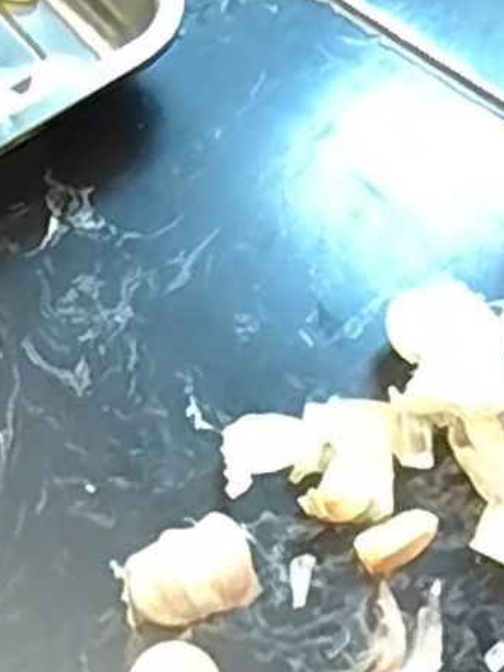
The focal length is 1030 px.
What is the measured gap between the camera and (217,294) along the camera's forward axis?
0.408m

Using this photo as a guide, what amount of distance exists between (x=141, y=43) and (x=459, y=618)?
9.50 inches

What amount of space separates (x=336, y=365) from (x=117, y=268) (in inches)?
3.76

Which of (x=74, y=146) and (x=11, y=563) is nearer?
(x=11, y=563)

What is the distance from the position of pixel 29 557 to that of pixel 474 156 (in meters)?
0.241

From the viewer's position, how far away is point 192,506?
0.370 m

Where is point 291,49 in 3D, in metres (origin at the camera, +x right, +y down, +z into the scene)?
(0.018, -0.131, 0.459)

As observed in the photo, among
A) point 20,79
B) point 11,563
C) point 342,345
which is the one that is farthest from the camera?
point 20,79

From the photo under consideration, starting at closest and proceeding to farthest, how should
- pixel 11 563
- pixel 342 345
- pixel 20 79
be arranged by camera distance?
pixel 11 563 < pixel 342 345 < pixel 20 79

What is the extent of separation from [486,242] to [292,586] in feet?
0.516

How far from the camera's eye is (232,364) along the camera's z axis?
0.395m

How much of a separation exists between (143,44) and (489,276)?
16.5cm

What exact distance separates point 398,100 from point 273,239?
8.9 centimetres

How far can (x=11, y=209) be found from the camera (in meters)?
0.418

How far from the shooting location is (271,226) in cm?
41.9

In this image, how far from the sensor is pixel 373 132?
1.448ft

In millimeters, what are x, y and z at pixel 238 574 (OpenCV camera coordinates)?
(-5, 75, 339)

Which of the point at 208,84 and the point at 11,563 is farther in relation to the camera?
the point at 208,84

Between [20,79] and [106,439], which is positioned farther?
[20,79]

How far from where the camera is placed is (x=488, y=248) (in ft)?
1.366

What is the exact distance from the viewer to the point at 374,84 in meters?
0.450

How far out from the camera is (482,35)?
45.8 centimetres

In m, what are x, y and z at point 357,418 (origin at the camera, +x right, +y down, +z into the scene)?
(0.037, 0.028, 0.370)
